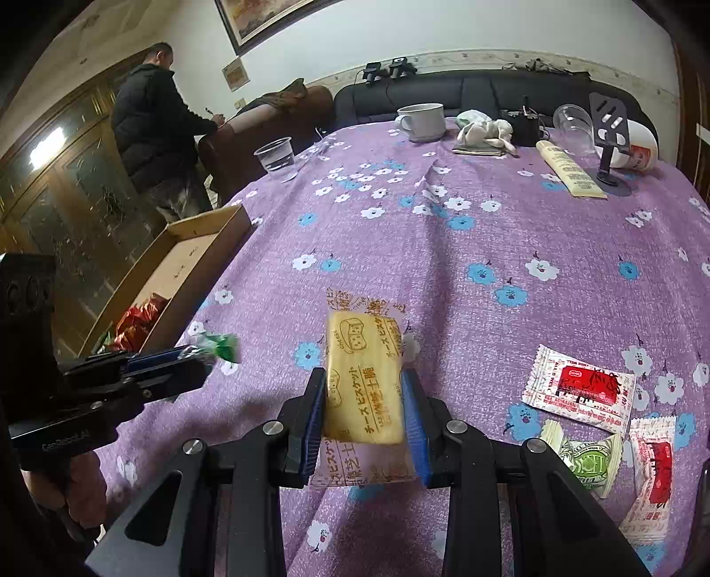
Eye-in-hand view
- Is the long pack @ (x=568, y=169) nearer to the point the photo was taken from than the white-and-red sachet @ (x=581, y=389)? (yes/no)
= no
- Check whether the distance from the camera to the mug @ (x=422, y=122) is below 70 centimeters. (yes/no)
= yes
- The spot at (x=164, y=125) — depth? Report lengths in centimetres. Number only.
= 75.1
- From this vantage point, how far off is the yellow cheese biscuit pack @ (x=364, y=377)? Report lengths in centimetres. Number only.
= 11.4
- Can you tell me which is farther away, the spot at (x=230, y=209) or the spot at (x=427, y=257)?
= spot at (x=230, y=209)
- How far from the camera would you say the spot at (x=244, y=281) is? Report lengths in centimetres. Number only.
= 26.9
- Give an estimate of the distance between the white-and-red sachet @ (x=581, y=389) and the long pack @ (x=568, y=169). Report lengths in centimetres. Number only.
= 28.2
